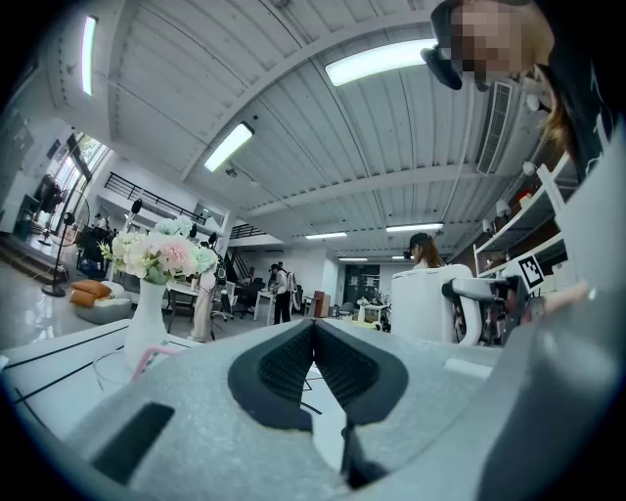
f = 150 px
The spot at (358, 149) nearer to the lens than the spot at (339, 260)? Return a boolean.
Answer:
true
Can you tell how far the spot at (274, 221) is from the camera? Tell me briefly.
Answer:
It's 4.29 m away.
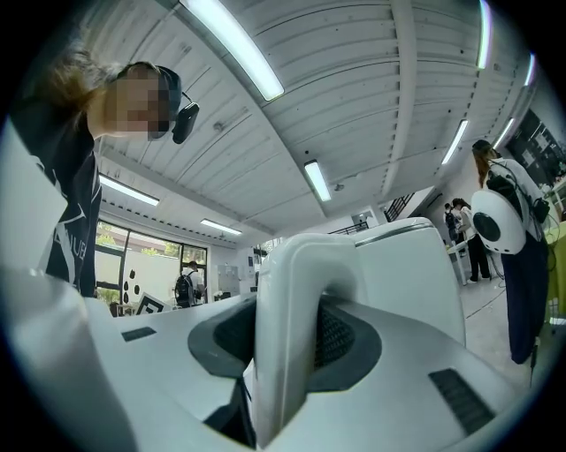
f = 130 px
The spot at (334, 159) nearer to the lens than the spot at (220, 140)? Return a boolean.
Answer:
false
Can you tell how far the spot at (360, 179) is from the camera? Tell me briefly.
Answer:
It's 2.76 m away.
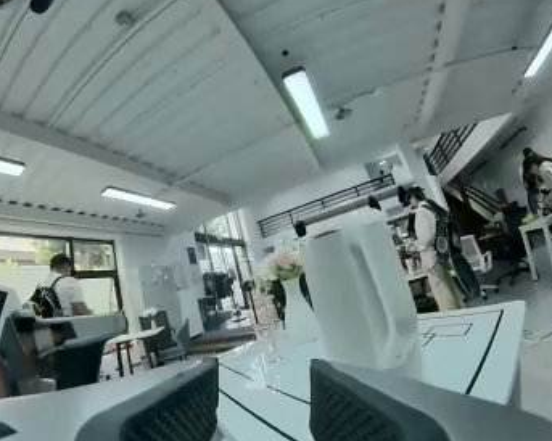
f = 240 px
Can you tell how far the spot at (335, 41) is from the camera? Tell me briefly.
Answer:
It's 2.00 m away.
